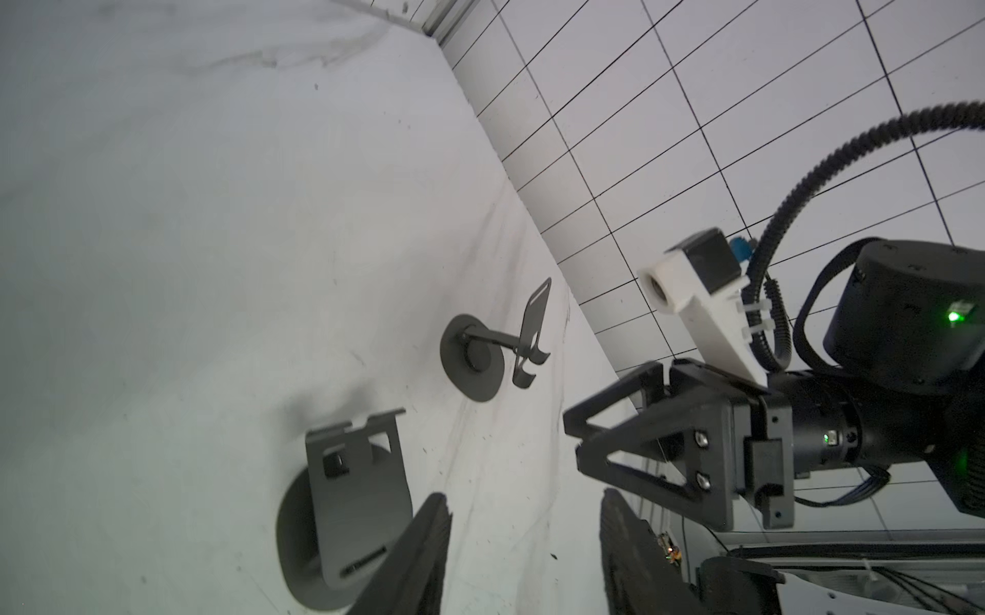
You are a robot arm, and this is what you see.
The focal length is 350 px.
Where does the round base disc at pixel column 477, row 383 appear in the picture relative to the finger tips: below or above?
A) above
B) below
A) above
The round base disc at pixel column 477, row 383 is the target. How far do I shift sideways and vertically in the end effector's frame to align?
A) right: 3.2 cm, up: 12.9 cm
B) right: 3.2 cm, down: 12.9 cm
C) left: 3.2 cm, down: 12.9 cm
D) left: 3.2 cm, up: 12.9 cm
C) left: 3.2 cm, down: 12.9 cm
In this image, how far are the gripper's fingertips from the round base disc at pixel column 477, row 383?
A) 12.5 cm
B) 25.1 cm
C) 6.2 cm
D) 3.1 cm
B) 25.1 cm
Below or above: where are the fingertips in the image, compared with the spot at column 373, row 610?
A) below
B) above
B) above
